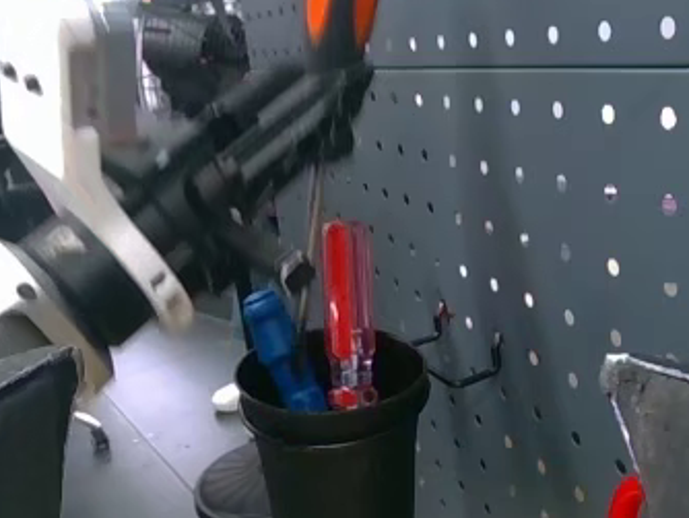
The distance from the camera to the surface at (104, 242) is 242 mm.
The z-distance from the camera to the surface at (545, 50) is 280 mm.
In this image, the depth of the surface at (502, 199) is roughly 324 mm.
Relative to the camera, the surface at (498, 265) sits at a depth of 337 mm.
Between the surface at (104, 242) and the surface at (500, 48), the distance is 160 mm.
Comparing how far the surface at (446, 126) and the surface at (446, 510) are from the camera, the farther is the surface at (446, 510).
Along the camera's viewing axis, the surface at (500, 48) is 303 mm out.
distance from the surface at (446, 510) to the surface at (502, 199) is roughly 208 mm
